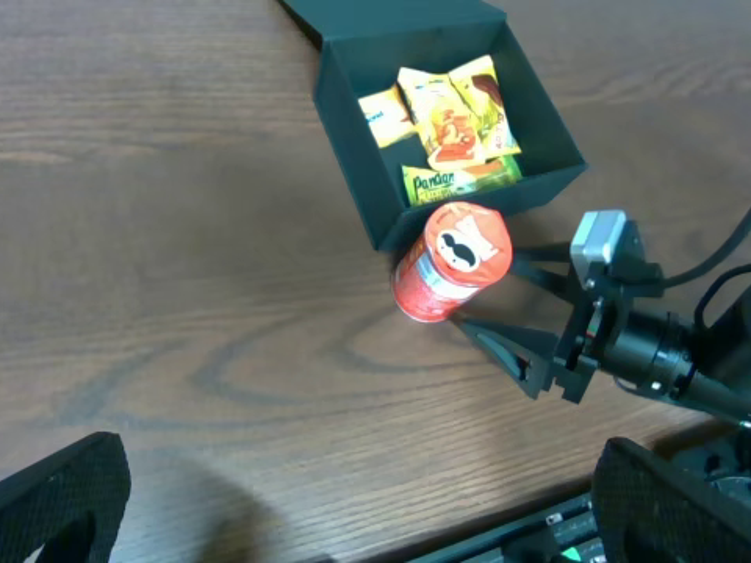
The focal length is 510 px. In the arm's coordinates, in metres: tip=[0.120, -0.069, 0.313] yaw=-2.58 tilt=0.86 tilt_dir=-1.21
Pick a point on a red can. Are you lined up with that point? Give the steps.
Red can: pixel (459, 257)
Spot straight below the gripper: (259, 476)
Error right in the picture: about 0.128 m
Error up in the picture: about 0.151 m
Picture right, in the arm's axes = (cos(yaw), sin(yaw)) = (cos(-2.58), sin(-2.58)) = (-0.846, -0.533)
Picture up, in the arm's axes = (-sin(yaw), cos(yaw)) = (0.533, -0.846)
Move = error right * picture right + error up * picture up = 0.128 * (-0.846, -0.533) + 0.151 * (0.533, -0.846) = (-0.028, -0.196) m
Target = tip + move = (0.120, -0.069) + (-0.028, -0.196) = (0.092, -0.265) m
Distance to move = sqrt((-0.028)^2 + (-0.196)^2) = 0.198 m
Lined up (within 0.02 m)? 0.198 >= 0.02, so no
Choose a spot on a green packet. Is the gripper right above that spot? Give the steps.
Green packet: pixel (432, 186)
Spot straight below the gripper: (259, 476)
Error right in the picture: about 0.142 m
Error up in the picture: about 0.260 m
Picture right, in the arm's axes = (cos(yaw), sin(yaw)) = (cos(-2.58), sin(-2.58)) = (-0.846, -0.533)
Picture up, in the arm's axes = (-sin(yaw), cos(yaw)) = (0.533, -0.846)
Move = error right * picture right + error up * picture up = 0.142 * (-0.846, -0.533) + 0.260 * (0.533, -0.846) = (0.018, -0.296) m
Target = tip + move = (0.120, -0.069) + (0.018, -0.296) = (0.138, -0.365) m
Distance to move = sqrt(0.018^2 + (-0.296)^2) = 0.297 m
Lined up (within 0.02 m)? 0.297 >= 0.02, so no
